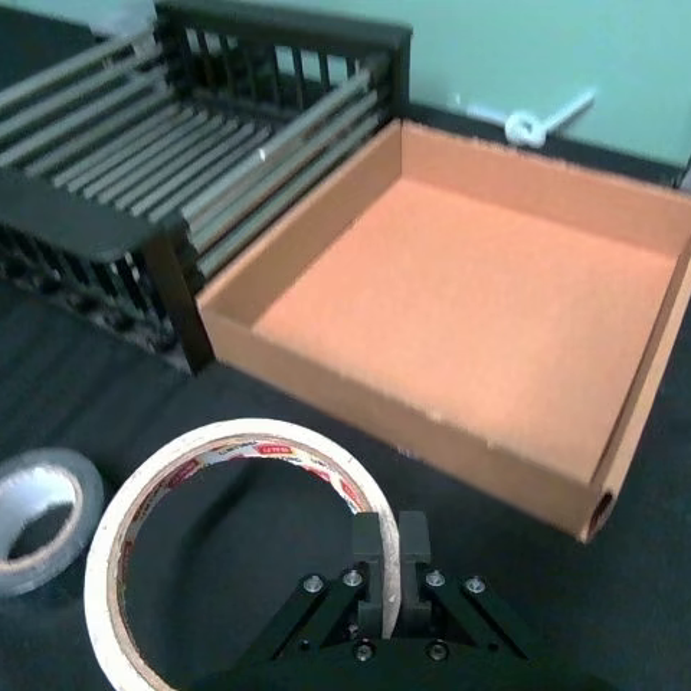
Width across the brown box at [470, 298], please. Report lengths in cm. Just the number.
20.1
Which of the brown box at [470, 298] and the silver tape at [41, 481] is the camera farther from?
brown box
Camera-to-white tape at [210, 445] range, in cm? Just the number.
19.3
